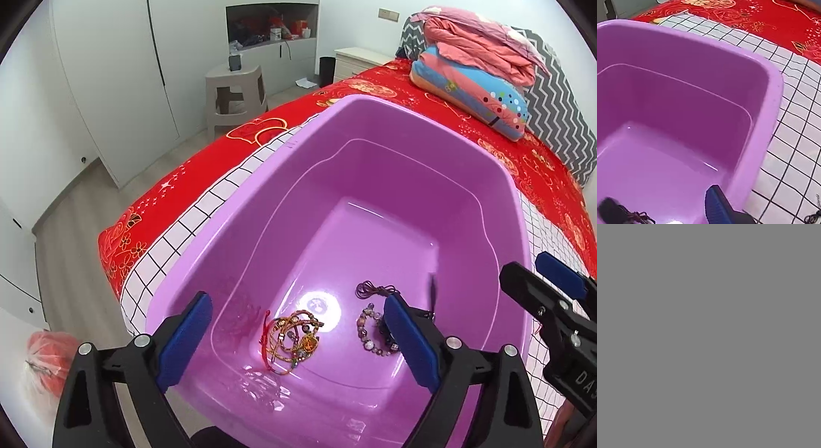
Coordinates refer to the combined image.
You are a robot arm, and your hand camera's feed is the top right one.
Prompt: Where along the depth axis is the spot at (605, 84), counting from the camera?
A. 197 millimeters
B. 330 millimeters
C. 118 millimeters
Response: B

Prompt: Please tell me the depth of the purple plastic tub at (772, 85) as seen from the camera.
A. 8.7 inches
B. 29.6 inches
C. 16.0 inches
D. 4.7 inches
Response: A

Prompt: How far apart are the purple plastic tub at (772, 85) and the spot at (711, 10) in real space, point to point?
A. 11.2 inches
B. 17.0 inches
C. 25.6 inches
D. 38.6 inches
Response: C

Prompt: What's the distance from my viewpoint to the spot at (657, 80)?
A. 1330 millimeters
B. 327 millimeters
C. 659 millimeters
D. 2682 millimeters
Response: B

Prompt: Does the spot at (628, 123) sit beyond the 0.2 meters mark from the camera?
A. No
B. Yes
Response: B

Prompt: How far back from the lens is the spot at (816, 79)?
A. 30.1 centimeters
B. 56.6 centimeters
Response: B

